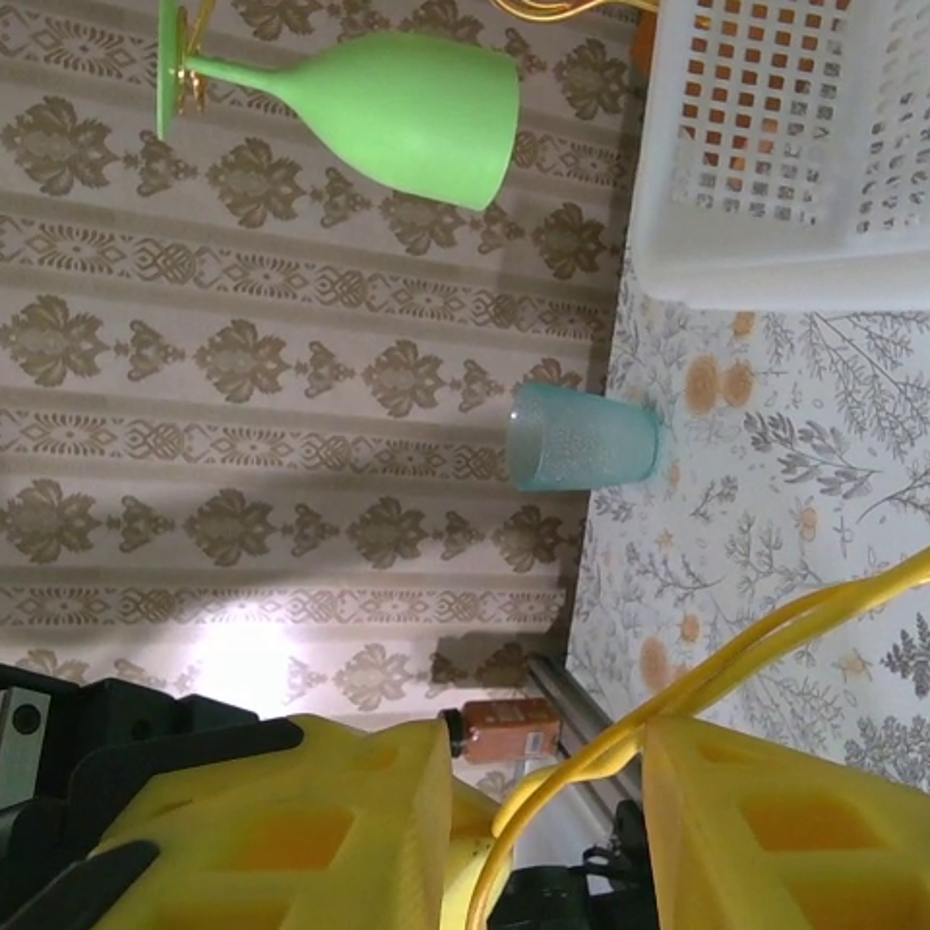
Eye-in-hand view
Report the longest visible dimension of the blue cup. I need it in cm. Leave out the unit. Answer: 11.2
Who's farther from the camera here, the blue cup or the green goblet? Answer: blue cup
Teleop here, how wide is the blue cup so I can set the jaws? I need it in cm. Leave out the unit. Answer: 6.8
What depth does the camera see the white basket at? I need it in cm. Leave out the unit. Answer: 37.2
